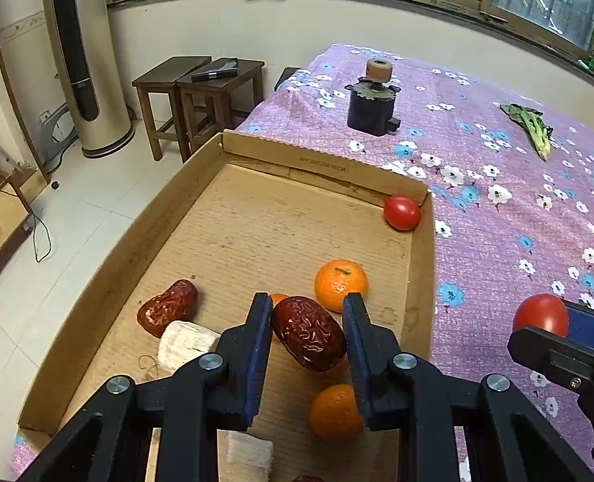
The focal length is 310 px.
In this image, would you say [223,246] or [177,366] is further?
[223,246]

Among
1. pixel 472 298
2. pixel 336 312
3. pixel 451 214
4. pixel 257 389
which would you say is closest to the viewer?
pixel 257 389

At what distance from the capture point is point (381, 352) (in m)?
0.09

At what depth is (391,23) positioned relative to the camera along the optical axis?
1036 millimetres

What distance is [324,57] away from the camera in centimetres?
56.0

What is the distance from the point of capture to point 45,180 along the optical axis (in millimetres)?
1404

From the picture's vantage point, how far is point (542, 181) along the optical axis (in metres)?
0.34

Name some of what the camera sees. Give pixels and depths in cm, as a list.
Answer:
- shallow cardboard tray (322, 163): 27.3 cm
- wrinkled dark-red date (308, 333): 10.8 cm

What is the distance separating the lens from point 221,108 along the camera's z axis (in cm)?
123.9

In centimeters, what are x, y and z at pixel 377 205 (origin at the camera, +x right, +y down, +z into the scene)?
(7.5, -3.3, 28.5)

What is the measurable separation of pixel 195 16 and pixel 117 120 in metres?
0.78

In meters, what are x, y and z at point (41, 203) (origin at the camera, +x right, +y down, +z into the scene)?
(-1.441, -0.183, 1.322)

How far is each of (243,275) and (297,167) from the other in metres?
0.12

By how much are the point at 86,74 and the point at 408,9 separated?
5.282 ft

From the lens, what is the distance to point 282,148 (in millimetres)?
275

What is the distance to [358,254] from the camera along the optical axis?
249 mm

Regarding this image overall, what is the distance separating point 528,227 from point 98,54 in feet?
6.26

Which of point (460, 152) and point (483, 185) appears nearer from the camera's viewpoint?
point (483, 185)
